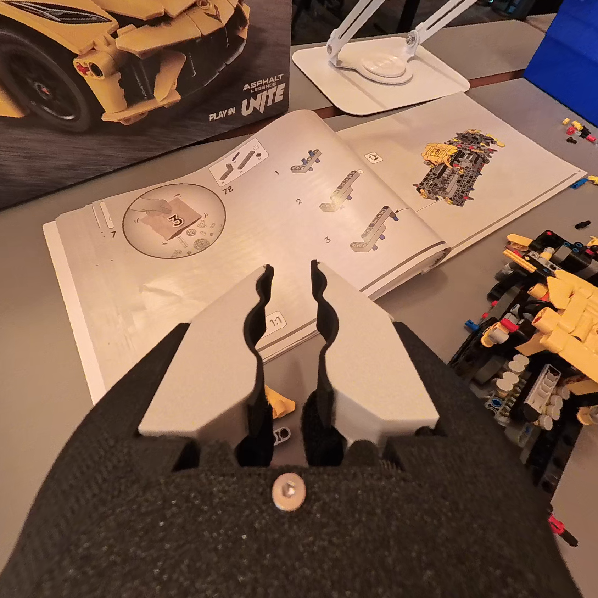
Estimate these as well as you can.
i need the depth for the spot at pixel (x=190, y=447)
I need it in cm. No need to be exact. 6 centimetres or so.
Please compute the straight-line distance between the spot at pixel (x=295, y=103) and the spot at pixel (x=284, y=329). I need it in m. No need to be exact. 0.30 metres or so.
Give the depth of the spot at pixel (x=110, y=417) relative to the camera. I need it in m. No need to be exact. 0.07 metres or so.
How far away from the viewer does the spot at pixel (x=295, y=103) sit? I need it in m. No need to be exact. Estimated at 0.35 metres.
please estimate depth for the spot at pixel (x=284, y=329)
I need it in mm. Maybe 209 millimetres.
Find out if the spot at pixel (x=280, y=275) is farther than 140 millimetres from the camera yes
